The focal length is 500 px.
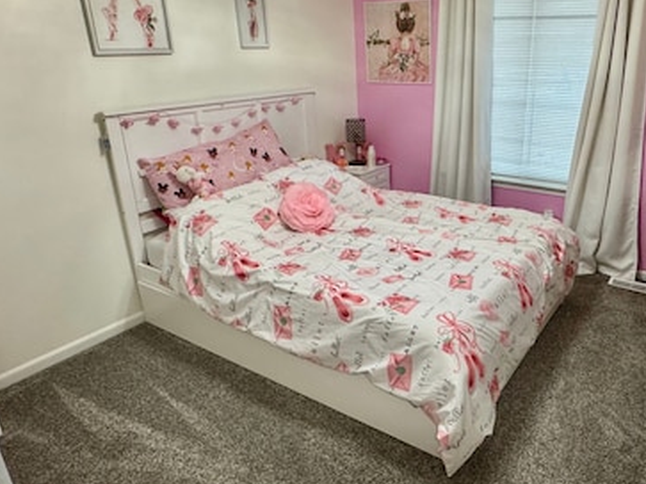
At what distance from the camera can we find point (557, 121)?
335 centimetres

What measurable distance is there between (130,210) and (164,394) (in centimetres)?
104

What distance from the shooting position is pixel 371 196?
3.29m

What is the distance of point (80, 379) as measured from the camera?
279cm

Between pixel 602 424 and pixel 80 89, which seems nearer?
pixel 602 424

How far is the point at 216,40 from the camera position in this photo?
3270mm

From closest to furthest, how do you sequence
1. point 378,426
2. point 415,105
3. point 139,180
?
point 378,426 < point 139,180 < point 415,105

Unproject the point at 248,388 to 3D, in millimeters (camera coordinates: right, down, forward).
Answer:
(-331, 700, 2560)

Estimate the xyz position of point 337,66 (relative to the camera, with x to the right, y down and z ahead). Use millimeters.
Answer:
(140, -1419, 4072)

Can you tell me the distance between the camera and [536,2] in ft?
10.5

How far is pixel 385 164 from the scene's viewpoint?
413cm

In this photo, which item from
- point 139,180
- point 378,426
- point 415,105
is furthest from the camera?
point 415,105

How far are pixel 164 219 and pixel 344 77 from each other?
1901mm

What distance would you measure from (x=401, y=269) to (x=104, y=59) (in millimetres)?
1892

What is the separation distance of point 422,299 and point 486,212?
1175mm

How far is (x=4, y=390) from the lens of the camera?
9.11 feet

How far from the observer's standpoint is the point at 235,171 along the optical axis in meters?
3.18

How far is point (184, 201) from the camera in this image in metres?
3.03

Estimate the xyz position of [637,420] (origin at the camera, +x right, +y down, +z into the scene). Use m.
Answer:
(1.38, 0.79, 2.02)

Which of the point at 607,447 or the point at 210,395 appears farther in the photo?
the point at 210,395

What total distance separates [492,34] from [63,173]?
2771mm

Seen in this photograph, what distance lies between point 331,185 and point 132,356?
4.74 feet

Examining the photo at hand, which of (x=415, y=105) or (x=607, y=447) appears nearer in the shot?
(x=607, y=447)
